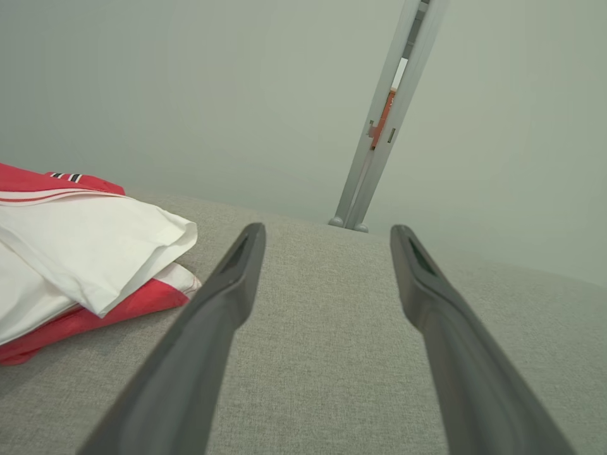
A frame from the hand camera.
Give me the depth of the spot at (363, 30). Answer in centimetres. 60.6 centimetres, roughly.
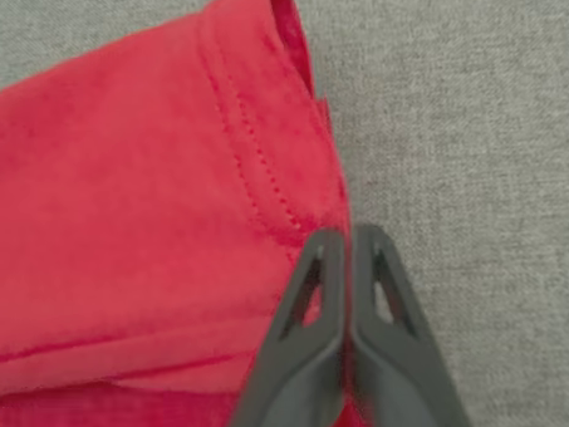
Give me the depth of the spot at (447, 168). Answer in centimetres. 13.6 centimetres, roughly.
